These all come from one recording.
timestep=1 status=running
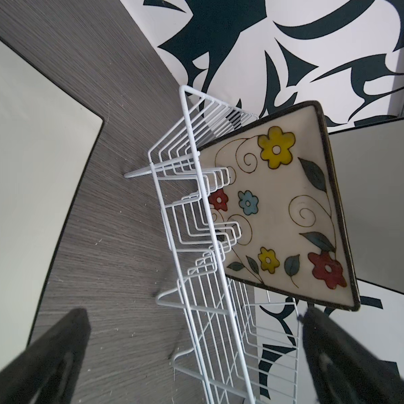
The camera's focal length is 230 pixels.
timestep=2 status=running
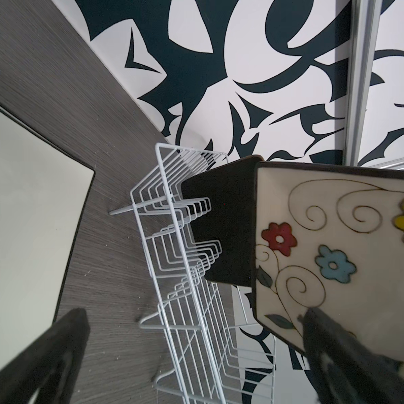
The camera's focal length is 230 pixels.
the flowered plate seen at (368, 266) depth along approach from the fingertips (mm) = 96
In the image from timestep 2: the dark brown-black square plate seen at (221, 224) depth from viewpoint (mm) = 424
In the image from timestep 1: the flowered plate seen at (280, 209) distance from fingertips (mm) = 224
